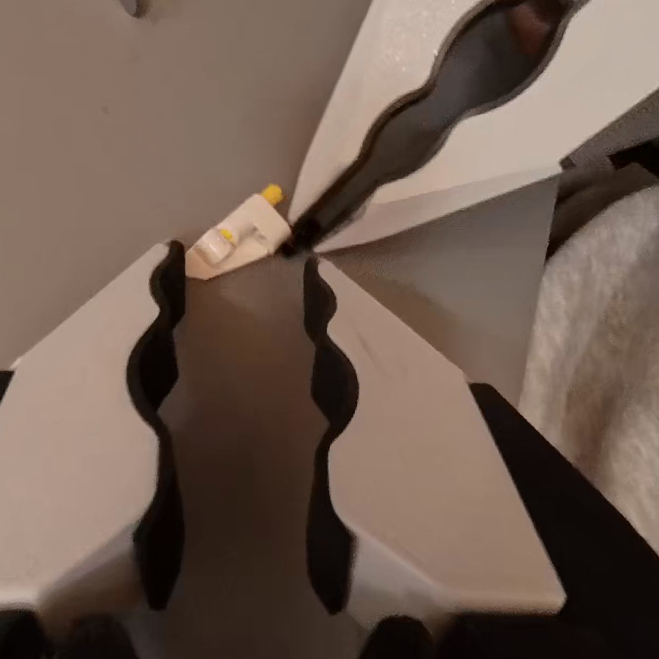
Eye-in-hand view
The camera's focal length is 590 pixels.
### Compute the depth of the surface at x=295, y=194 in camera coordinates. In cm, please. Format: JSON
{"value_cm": 16.2}

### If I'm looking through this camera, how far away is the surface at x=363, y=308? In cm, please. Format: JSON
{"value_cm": 11.4}

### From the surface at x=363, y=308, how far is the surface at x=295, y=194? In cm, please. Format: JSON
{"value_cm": 6.1}

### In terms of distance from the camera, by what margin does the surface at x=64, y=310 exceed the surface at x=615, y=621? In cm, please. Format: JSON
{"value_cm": 6.5}

